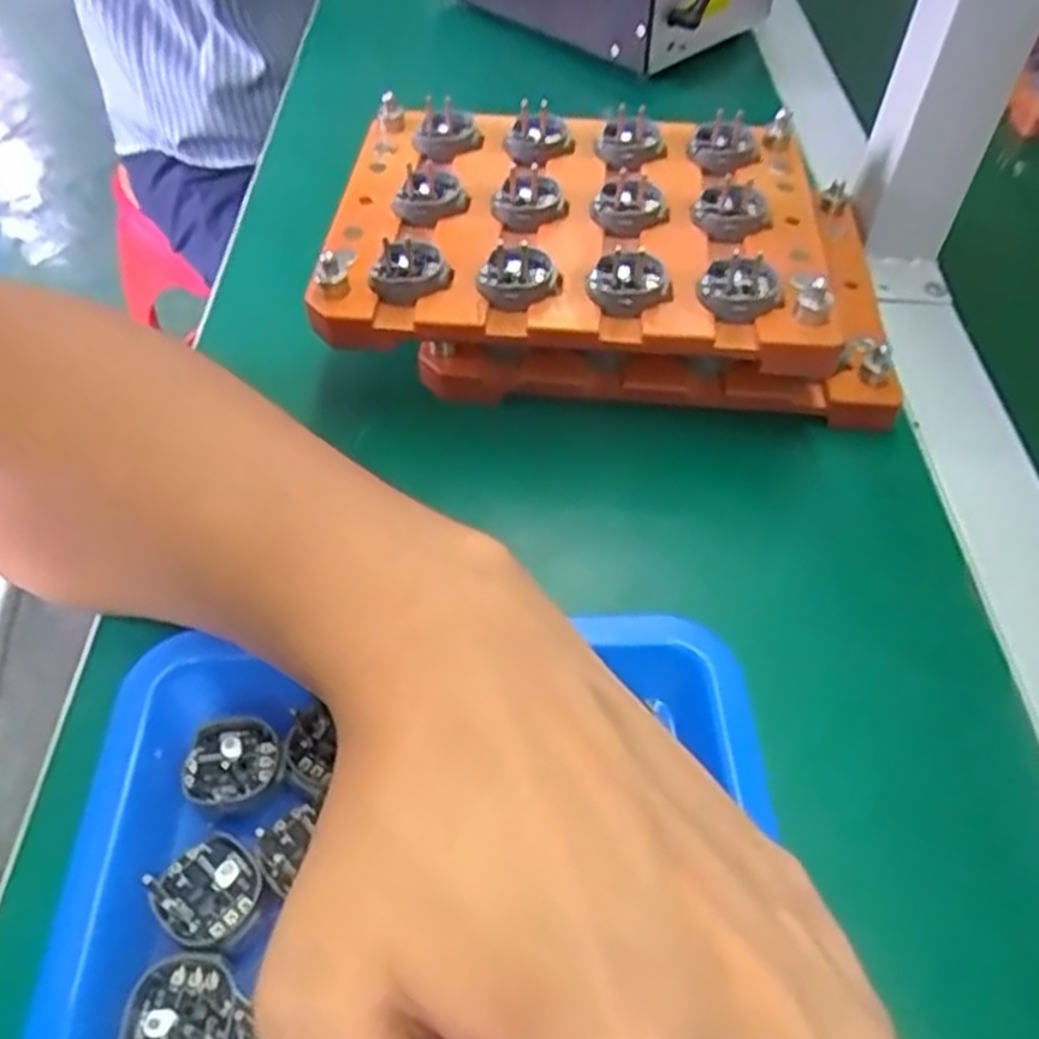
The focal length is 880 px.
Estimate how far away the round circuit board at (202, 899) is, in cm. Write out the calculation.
Endpoints: (162, 927), (260, 869)
Real size ≈ 2.9 cm
Size in pixels = √((260 - 162)² + (927 - 869)²) = 114 px
Distance = focal length · real size / size in pixels = 880 · 2.9 / 114 = 22.4 cm
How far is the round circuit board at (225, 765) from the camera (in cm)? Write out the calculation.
Endpoints: (182, 765), (282, 765)
Real size ≈ 2.8 cm
Size in pixels = 282 - 182 = 100 px
Distance = focal length · real size / size in pixels = 880 · 2.8 / 100 = 24.6 cm
